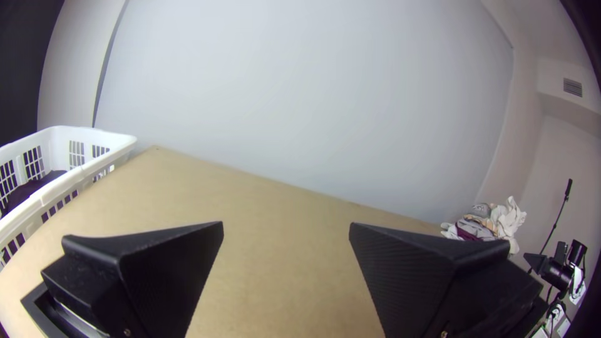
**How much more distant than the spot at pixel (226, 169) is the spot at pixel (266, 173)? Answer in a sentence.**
The difference in camera distance, the spot at pixel (266, 173) minus the spot at pixel (226, 169), is 14.7 cm.

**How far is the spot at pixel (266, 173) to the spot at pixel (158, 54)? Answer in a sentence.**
A straight line from the spot at pixel (266, 173) to the spot at pixel (158, 54) would be 54.2 cm long.

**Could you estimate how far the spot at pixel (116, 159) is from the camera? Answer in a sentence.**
The image puts the spot at pixel (116, 159) at a depth of 33.9 cm.

